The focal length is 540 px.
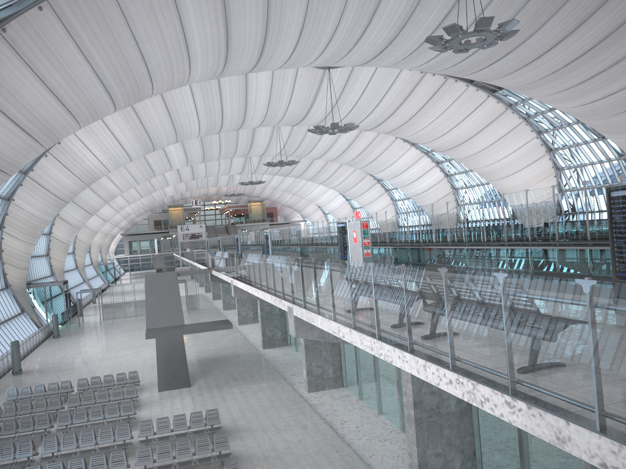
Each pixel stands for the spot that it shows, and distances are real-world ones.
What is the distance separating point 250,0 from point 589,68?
2163 centimetres

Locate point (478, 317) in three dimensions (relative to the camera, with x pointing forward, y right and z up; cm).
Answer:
(502, 153, -77)

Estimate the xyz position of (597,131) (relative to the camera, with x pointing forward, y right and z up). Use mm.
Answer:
(44640, 23432, 8482)

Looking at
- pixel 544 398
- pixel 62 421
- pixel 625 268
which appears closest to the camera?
pixel 544 398

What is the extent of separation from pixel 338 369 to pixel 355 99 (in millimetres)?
29265

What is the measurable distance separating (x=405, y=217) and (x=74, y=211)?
48175 millimetres

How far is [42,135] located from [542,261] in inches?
937

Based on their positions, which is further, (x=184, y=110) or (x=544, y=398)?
(x=184, y=110)

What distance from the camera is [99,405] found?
64.8 feet

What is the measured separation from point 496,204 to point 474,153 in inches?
1599

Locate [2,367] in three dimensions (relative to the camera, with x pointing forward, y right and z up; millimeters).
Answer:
(30599, -17546, -7505)

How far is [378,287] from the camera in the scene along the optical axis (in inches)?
286

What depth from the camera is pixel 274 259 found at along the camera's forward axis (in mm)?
13623

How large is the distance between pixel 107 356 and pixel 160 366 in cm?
892

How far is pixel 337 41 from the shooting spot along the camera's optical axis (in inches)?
1172

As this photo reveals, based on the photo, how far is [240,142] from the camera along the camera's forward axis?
205 ft

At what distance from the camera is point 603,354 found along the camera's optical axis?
3621 millimetres

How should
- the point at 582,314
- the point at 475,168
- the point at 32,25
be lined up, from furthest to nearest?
the point at 475,168 → the point at 32,25 → the point at 582,314

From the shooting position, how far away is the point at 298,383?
2416 cm

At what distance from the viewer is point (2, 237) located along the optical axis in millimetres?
39823

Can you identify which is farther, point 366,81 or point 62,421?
point 366,81

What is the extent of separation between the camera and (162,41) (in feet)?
81.5

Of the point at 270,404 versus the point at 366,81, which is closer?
the point at 270,404
